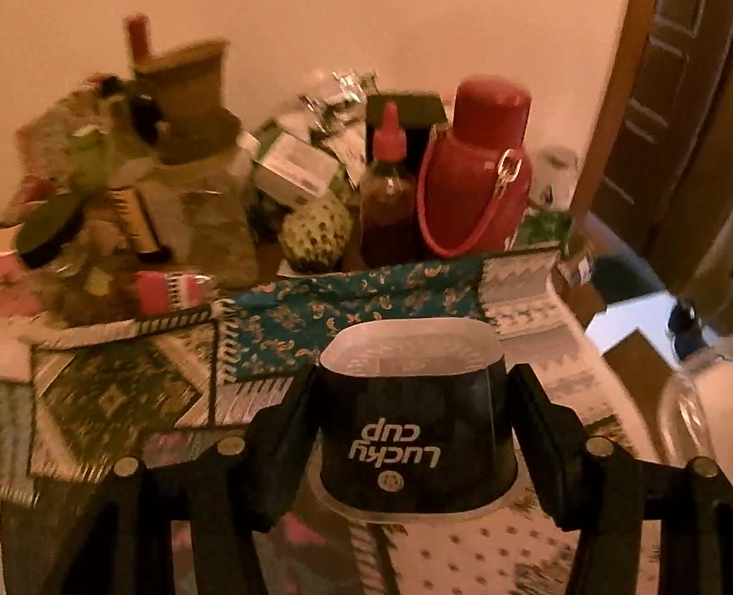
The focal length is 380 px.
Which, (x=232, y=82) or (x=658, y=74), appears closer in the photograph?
(x=232, y=82)

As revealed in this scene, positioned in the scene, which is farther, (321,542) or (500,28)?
(500,28)

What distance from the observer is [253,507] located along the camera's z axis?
0.223ft

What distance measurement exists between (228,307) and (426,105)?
0.907 ft

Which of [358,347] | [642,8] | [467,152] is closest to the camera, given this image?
[358,347]

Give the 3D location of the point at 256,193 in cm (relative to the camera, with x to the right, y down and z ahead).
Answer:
(-12.6, -11.5, 40.4)

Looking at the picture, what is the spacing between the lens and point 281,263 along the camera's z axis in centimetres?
41.8

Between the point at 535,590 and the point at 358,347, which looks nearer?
the point at 358,347

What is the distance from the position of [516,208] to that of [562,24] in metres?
0.44

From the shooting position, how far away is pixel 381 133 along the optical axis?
0.996 feet

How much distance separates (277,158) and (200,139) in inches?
5.74

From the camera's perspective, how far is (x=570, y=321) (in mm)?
342

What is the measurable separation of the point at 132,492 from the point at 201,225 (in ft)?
1.02

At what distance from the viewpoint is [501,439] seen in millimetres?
95

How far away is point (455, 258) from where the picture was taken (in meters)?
0.34

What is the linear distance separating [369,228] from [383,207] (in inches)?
1.09

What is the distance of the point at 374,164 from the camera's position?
328 millimetres

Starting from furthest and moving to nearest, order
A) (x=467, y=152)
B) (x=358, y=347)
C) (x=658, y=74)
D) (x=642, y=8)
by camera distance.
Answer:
1. (x=658, y=74)
2. (x=642, y=8)
3. (x=467, y=152)
4. (x=358, y=347)

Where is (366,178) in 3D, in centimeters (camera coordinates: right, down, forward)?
(-0.1, -11.0, 34.1)

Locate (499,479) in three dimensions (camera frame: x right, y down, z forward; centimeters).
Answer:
(3.4, 5.1, 9.0)

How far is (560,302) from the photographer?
14.18 inches

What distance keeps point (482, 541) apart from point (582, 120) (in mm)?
730

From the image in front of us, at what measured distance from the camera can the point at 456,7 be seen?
424 millimetres
